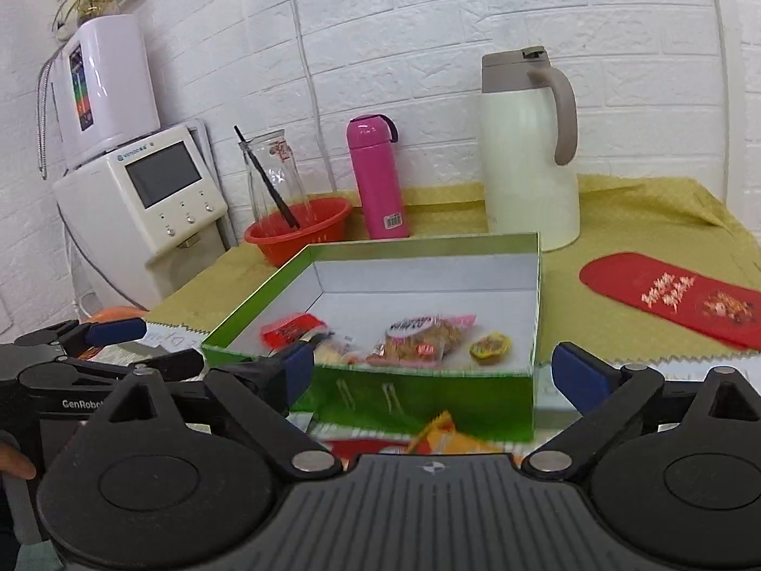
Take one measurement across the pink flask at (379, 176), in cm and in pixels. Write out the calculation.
Real size ≈ 6.3 cm
Edges: (356, 179), (397, 174)
Apparent size = √((397 - 356)² + (179 - 174)²) = 41 px
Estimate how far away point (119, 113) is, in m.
0.582
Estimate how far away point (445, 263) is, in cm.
44.4
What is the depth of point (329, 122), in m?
0.668
